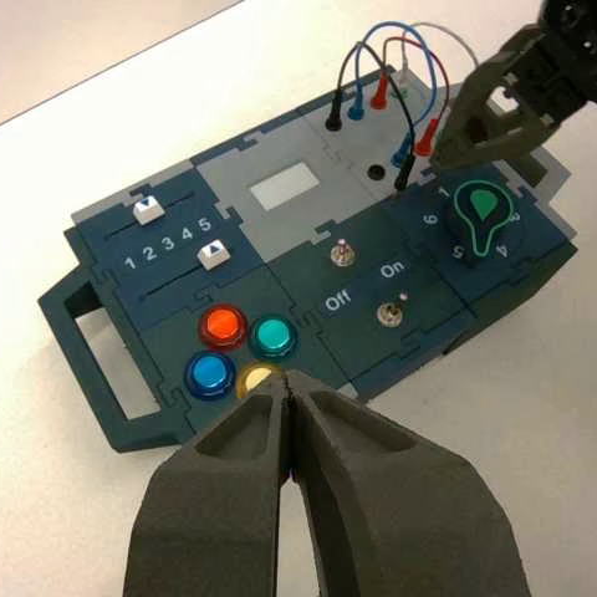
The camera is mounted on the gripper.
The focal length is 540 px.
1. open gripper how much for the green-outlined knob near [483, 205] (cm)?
3.8
